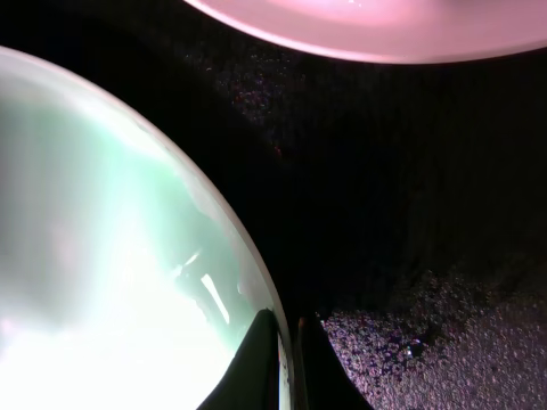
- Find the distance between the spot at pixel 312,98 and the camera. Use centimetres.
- Somewhere near 10.0 cm.
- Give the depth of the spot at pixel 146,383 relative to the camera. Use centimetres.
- That's 11.8 cm.
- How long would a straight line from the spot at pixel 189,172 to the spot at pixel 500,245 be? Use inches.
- roughly 3.5 in
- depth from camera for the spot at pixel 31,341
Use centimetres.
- About 12.1 cm from the camera.
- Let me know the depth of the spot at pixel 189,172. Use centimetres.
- Its depth is about 10.1 cm.
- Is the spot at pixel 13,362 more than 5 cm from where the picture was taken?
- Yes.
